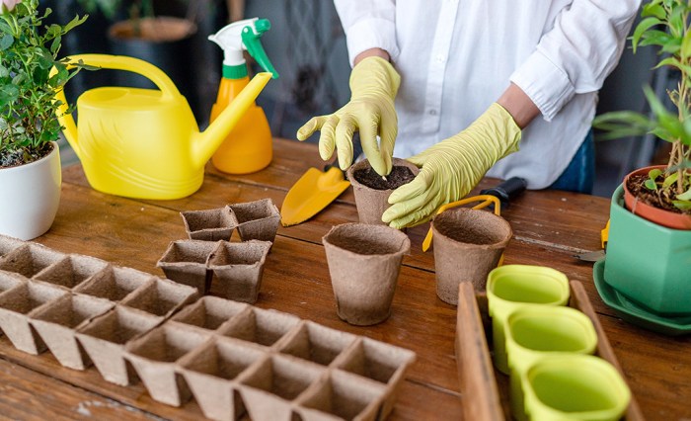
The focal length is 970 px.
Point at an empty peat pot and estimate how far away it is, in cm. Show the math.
Pixel: (364, 270)
Opposite edges: (362, 325), (365, 223)
Size in the image = sqrt((365 - 362)**2 + (325 - 223)**2) = 102 px
Real size ~ 10.2 cm
Distance = focal length * real size / size in the image = 970 * 10.2 / 102 = 97.0 cm
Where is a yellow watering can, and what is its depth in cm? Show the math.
Pixel: (146, 133)
Opposite edges: (63, 129), (225, 135)
Size in the image = sqrt((225 - 63)**2 + (135 - 129)**2) = 162 px
Real size ~ 20.3 cm
Distance = focal length * real size / size in the image = 970 * 20.3 / 162 = 121.5 cm
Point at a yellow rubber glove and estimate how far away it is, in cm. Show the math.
Pixel: (453, 167)
Opposite edges: (386, 222), (512, 118)
Size in the image = sqrt((512 - 386)**2 + (222 - 118)**2) = 163 px
Real size ~ 19.8 cm
Distance = focal length * real size / size in the image = 970 * 19.8 / 163 = 117.8 cm
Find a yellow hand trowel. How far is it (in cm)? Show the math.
Pixel: (315, 191)
Opposite edges: (280, 222), (361, 147)
Size in the image = sqrt((361 - 280)**2 + (222 - 147)**2) = 110 px
Real size ~ 14.0 cm
Distance = focal length * real size / size in the image = 970 * 14.0 / 110 = 123.5 cm
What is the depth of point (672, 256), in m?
0.938
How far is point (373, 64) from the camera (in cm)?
129.5
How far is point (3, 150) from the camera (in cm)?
110.0
